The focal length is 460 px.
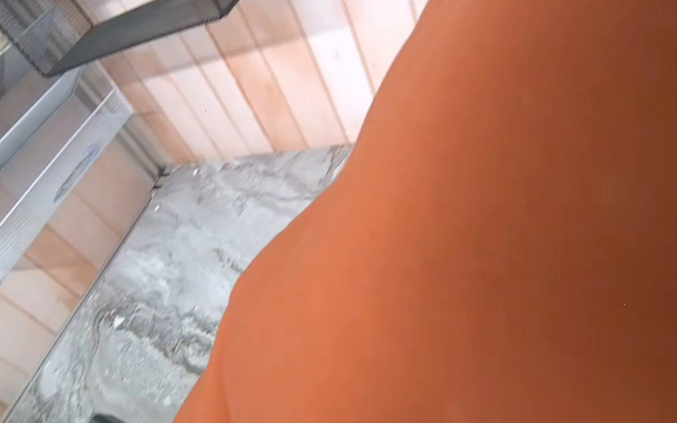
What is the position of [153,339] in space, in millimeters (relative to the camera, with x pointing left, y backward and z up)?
(246, -585, -159)

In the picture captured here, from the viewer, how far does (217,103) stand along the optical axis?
0.732 m

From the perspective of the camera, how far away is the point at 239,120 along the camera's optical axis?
741 mm

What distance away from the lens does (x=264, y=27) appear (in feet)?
1.998

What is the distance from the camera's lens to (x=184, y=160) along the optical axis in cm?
86.4

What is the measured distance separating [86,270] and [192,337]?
0.296m

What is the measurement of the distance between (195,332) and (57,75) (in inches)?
16.23

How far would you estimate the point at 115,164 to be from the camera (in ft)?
2.566

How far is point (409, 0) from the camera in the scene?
51.9 cm

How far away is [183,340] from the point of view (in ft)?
1.834

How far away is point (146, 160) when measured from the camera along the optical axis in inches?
32.84

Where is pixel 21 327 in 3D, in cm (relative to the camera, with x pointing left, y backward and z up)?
(47.1, -64.4, -16.1)

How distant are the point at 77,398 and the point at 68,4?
0.514m

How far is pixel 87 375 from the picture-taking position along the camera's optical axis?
1.954 ft

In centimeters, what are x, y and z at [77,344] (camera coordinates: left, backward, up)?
(38.6, -64.5, -18.4)
